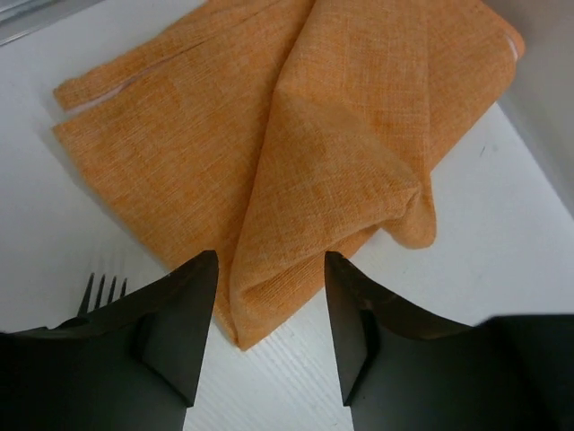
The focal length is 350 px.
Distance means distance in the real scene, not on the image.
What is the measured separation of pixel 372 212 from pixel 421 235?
67 millimetres

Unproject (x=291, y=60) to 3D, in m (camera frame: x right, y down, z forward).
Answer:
(0.002, -0.112, 0.244)

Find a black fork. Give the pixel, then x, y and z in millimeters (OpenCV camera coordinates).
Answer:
(99, 291), at (-115, 43, 210)

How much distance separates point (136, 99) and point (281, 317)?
16.5 centimetres

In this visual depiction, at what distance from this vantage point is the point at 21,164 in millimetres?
204

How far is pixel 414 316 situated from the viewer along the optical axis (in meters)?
0.080

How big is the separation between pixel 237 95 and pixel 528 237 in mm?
344

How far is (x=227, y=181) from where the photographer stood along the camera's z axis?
0.235 meters

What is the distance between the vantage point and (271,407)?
24.1 centimetres

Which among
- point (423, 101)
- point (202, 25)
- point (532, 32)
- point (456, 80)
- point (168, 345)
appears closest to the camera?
point (168, 345)

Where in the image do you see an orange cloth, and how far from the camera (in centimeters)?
(296, 135), 22.1 centimeters

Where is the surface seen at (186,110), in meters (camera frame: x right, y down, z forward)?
(-0.067, -0.072, 0.229)

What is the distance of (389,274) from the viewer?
0.968 feet

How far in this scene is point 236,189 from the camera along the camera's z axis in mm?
236

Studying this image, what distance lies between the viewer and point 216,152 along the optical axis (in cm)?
23.4

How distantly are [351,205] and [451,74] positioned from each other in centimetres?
20.0

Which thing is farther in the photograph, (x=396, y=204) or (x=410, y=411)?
(x=396, y=204)

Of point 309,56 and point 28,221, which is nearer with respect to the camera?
point 28,221

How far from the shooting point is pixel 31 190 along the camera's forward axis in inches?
8.05
